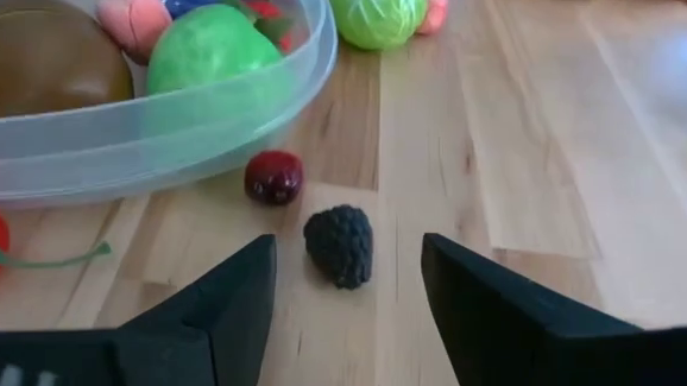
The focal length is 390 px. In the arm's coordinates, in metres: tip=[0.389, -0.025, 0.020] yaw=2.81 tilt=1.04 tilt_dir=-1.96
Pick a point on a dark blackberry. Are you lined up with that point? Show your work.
Dark blackberry: at (339, 245)
Going straight down, the gripper lands at: (344, 279)
Error right in the image ≈ -0.002 m
Error up in the image ≈ 0.009 m
Image right, in the arm's axes = (cos(yaw), sin(yaw)) = (cos(2.81), sin(2.81)) = (-0.946, 0.326)
Image up, in the arm's axes = (-sin(yaw), cos(yaw)) = (-0.326, -0.946)
Move = error right · image right + error up · image up = -0.002 · (-0.946, 0.326) + 0.009 · (-0.326, -0.946) = (-0.001, -0.009) m
Goal = tip + move = (0.389, -0.025) + (-0.001, -0.009) = (0.388, -0.034) m
Distance to move = √((-0.001)² + (-0.009)²) = 0.009 m
Lined up (within 0.02 m)? 0.009 < 0.02, so yes
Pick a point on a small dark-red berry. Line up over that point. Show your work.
Small dark-red berry: at (275, 177)
Going straight down, the gripper lands at: (344, 279)
Error right in the image ≈ -0.025 m
Error up in the image ≈ 0.036 m
Image right, in the arm's axes = (cos(yaw), sin(yaw)) = (cos(2.81), sin(2.81)) = (-0.946, 0.326)
Image up, in the arm's axes = (-sin(yaw), cos(yaw)) = (-0.326, -0.946)
Move = error right · image right + error up · image up = -0.025 · (-0.946, 0.326) + 0.036 · (-0.326, -0.946) = (0.012, -0.042) m
Goal = tip + move = (0.389, -0.025) + (0.012, -0.042) = (0.401, -0.067) m
Distance to move = √(0.012² + (-0.042)²) = 0.044 m
Lined up before moving (within 0.02 m)? 0.044 ≥ 0.02, so no
